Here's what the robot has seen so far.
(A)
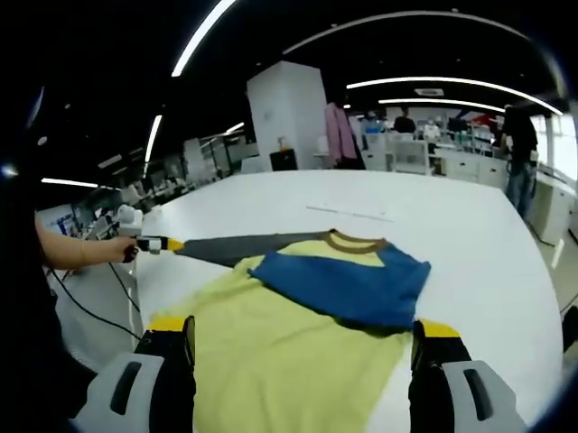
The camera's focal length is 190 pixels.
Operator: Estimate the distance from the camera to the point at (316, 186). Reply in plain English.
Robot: Relative to the camera, the point at (316, 186) sits at a depth of 0.87 m.
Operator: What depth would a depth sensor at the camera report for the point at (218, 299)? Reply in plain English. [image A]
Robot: The point at (218, 299) lies at roughly 0.30 m from the camera.
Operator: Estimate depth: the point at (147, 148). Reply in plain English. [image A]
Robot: The point at (147, 148) appears at a camera distance of 3.36 m.
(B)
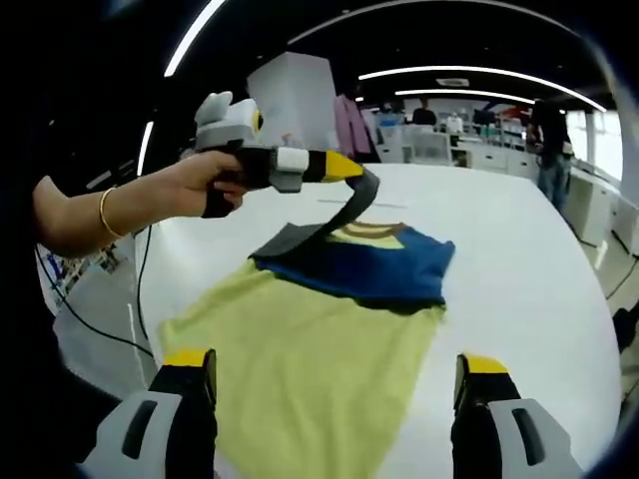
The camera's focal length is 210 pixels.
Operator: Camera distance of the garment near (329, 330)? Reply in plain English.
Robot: Along the camera's viewing axis, the garment near (329, 330) is 0.23 m out.
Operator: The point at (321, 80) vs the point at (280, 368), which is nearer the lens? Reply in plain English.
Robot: Of the point at (280, 368) and the point at (321, 80), the one nearer the lens is the point at (280, 368).
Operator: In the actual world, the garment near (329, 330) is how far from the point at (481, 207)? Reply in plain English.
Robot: The point at (481, 207) lies at a distance from the garment near (329, 330) of about 0.47 m.
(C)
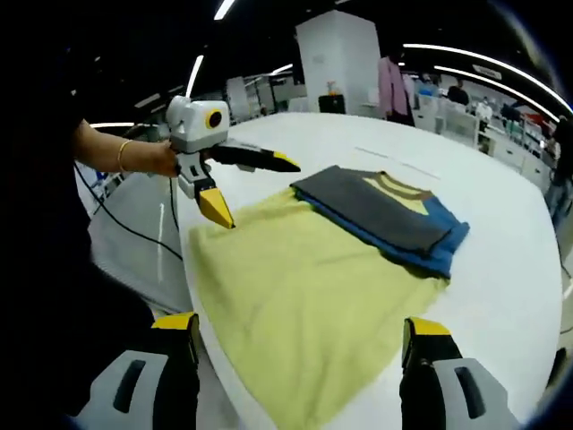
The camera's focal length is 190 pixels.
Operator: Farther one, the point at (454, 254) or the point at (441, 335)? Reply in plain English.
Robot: Ranking the point at (454, 254) and the point at (441, 335) by depth, the farther comes out as the point at (454, 254).
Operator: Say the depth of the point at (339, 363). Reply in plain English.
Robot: In camera coordinates, the point at (339, 363) has a depth of 0.14 m.
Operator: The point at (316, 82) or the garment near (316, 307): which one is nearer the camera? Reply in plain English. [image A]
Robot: Of the two, the point at (316, 82) and the garment near (316, 307), the one nearest the camera is the garment near (316, 307).
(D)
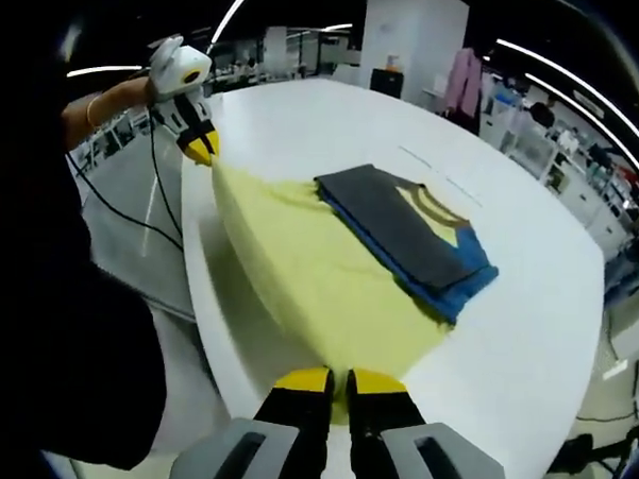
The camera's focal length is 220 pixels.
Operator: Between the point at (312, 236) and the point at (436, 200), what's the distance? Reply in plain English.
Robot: Straight-line distance, the point at (312, 236) to the point at (436, 200): 0.26 m.
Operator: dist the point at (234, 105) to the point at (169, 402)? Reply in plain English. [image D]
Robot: Straight-line distance, the point at (234, 105) to the point at (169, 402): 1.26 m.
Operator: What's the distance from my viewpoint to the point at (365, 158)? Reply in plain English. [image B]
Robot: The range from the camera to the point at (365, 158) is 1.86 m.
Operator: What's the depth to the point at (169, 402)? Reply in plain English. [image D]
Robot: Relative to the camera, the point at (169, 402) sits at a depth of 0.15 m.
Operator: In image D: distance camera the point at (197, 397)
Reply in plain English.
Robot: From the look of it, the point at (197, 397) is 0.19 m from the camera.
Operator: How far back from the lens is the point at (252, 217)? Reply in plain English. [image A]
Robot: The point at (252, 217) lies at roughly 0.65 m from the camera.
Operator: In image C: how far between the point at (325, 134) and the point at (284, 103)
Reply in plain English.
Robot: Measured in 3D, the distance from the point at (325, 134) to the point at (284, 103) is 4.59 m.
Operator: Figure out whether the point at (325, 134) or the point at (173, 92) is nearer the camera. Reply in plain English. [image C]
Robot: Of the point at (173, 92) and the point at (325, 134), nearest the camera position is the point at (325, 134).
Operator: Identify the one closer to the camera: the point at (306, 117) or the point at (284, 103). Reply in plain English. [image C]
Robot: When the point at (306, 117) and the point at (284, 103) are compared by distance to the camera, the closer is the point at (306, 117).
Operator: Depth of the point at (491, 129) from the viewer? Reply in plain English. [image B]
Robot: The point at (491, 129) sits 3.61 m from the camera.
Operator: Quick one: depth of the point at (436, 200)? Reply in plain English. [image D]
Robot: Along the camera's viewing axis, the point at (436, 200) is 0.40 m out.
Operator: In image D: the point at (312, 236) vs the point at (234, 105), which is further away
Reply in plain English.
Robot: Of the point at (312, 236) and the point at (234, 105), the camera is farther from the point at (234, 105).
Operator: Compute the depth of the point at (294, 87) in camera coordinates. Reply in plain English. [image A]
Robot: The point at (294, 87) appears at a camera distance of 2.52 m.
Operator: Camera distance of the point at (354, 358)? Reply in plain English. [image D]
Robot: Measured from the camera, the point at (354, 358) is 0.21 m away.
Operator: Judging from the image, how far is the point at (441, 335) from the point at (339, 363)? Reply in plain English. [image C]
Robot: The point at (339, 363) lies at a distance from the point at (441, 335) of about 0.11 m.
